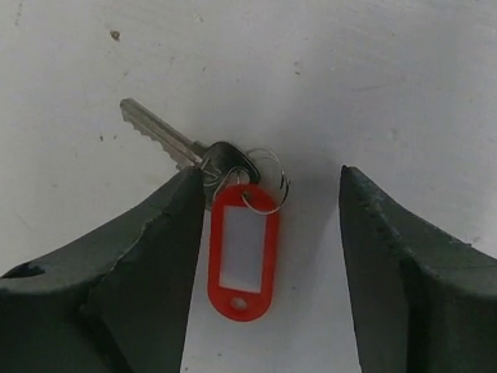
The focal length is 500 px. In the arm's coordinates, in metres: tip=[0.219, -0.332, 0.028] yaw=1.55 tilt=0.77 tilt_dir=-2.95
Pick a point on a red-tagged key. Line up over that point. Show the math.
Red-tagged key: pixel (242, 233)
Spot straight below the gripper: (279, 169)
Offset right in the picture ≈ -0.013 m
Offset up in the picture ≈ -0.022 m
Picture right, in the arm's axes = (cos(yaw), sin(yaw)) = (cos(1.55), sin(1.55)) = (0.021, 1.000)
Picture up, in the arm's axes = (-sin(yaw), cos(yaw)) = (-1.000, 0.021)
Move = offset right × picture right + offset up × picture up = -0.013 × (0.021, 1.000) + (-0.022) × (-1.000, 0.021) = (0.022, -0.013) m
Target = tip + move = (0.219, -0.332) + (0.022, -0.013) = (0.241, -0.345) m
Length of the move = √(0.022² + (-0.013)²) = 0.026 m
Lined up already (within 0.02 m)? 0.026 ≥ 0.02, so no
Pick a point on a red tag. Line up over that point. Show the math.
Red tag: pixel (242, 305)
Spot straight below the gripper: (279, 169)
Offset right in the picture ≈ -0.013 m
Offset up in the picture ≈ -0.048 m
Picture right, in the arm's axes = (cos(yaw), sin(yaw)) = (cos(1.55), sin(1.55)) = (0.021, 1.000)
Picture up, in the arm's axes = (-sin(yaw), cos(yaw)) = (-1.000, 0.021)
Move = offset right × picture right + offset up × picture up = -0.013 × (0.021, 1.000) + (-0.048) × (-1.000, 0.021) = (0.048, -0.014) m
Target = tip + move = (0.219, -0.332) + (0.048, -0.014) = (0.267, -0.346) m
Length of the move = √(0.048² + (-0.014)²) = 0.050 m
Lined up already (within 0.02 m)? 0.050 ≥ 0.02, so no
